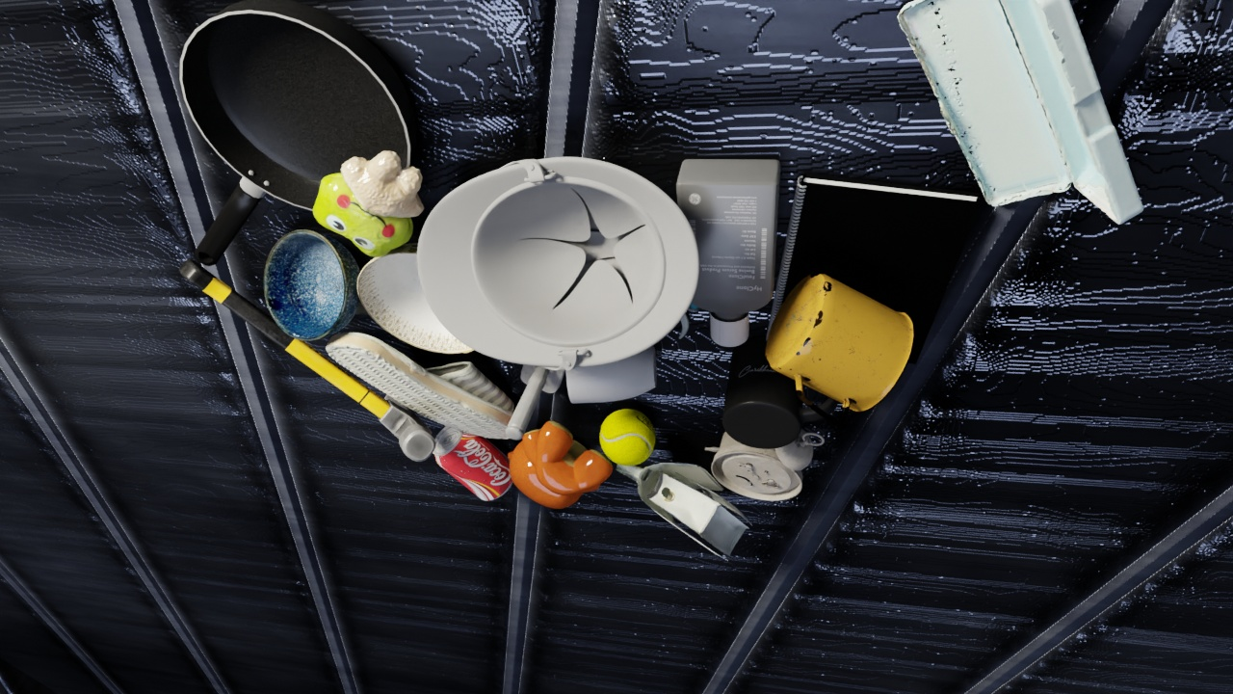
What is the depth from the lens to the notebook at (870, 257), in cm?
81.1
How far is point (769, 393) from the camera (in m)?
0.86
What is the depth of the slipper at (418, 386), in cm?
100.9
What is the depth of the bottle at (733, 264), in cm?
78.5
